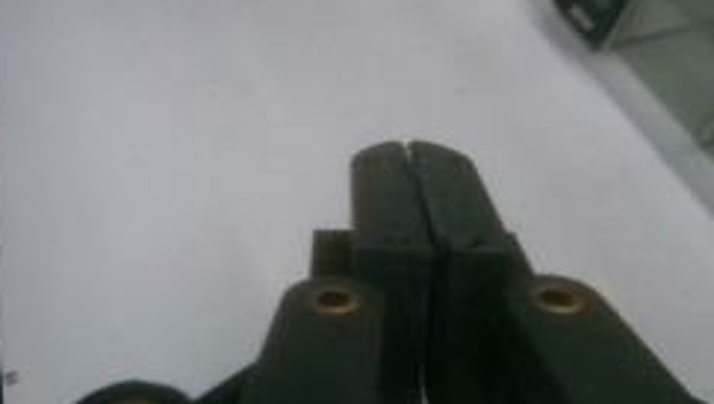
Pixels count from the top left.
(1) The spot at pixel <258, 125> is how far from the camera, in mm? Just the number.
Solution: 193
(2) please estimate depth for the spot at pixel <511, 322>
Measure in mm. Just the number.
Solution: 68
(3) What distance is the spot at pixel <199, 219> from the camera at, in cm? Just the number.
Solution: 17.3
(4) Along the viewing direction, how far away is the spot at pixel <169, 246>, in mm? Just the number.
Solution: 168
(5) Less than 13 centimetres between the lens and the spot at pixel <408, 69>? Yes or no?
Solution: No
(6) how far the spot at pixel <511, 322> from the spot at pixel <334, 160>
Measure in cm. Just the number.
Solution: 12.5
